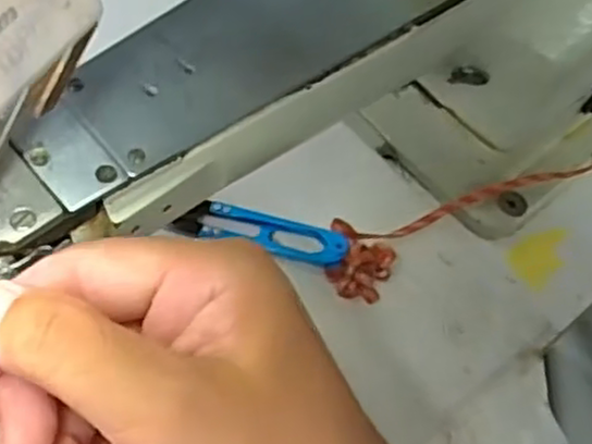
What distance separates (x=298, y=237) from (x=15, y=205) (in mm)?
181

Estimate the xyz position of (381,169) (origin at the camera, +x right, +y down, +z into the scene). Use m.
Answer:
(0.044, -0.028, 0.416)

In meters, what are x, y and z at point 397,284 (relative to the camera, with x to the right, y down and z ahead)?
(0.047, 0.029, 0.375)

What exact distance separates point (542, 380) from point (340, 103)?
0.194 meters

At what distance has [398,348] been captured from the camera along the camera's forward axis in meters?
0.362

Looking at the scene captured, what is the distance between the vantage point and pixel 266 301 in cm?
20.4

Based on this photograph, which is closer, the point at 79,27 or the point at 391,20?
the point at 79,27

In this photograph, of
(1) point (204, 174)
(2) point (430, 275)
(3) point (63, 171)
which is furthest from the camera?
(2) point (430, 275)

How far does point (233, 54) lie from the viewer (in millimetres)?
260

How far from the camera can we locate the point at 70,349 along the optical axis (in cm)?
18.0

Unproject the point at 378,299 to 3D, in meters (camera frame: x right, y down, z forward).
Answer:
(0.038, 0.036, 0.372)

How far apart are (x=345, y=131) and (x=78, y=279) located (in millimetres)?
230

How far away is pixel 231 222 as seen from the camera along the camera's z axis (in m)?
0.380

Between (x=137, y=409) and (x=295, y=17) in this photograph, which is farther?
(x=295, y=17)

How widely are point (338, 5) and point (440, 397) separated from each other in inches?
7.06

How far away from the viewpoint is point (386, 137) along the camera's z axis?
1.406ft

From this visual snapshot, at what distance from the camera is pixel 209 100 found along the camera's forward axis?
0.251 m

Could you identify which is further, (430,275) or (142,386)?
(430,275)

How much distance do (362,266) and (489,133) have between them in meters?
0.085

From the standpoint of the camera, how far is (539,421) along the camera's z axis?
0.394 m

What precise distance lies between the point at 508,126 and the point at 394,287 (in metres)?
0.090

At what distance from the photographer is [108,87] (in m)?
0.248

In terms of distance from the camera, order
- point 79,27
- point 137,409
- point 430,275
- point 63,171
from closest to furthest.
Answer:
point 79,27
point 137,409
point 63,171
point 430,275
